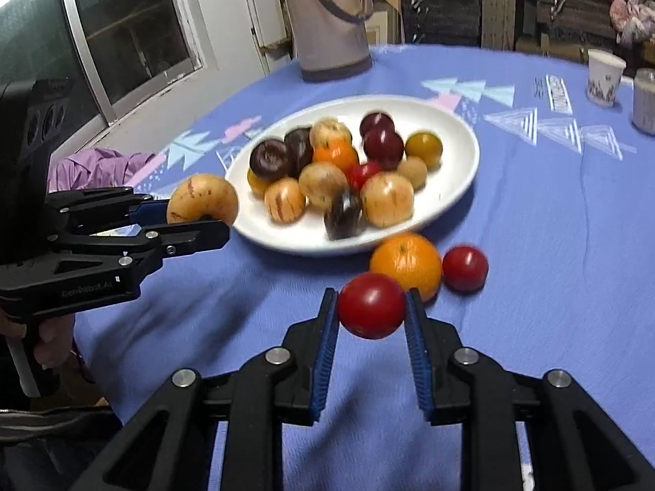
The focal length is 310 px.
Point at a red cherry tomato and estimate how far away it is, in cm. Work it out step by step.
Location: (373, 300)
Edges: (371, 272), (371, 339)
Size in pixels = 339 − 272 = 67 px
Physical size ≈ 2.6 cm
Depth = focal length × physical size / size in pixels = 310 × 2.6 / 67 = 12.0 cm
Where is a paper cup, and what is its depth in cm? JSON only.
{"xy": [607, 69], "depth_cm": 33.8}
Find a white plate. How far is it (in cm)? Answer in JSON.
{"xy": [465, 148], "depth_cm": 28.3}
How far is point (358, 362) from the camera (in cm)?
17.9
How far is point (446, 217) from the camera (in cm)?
25.8
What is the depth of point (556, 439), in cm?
4.6
